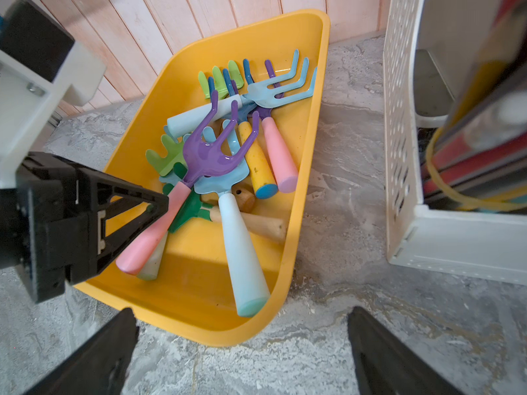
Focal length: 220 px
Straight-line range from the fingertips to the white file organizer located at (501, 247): fourteen centimetres.
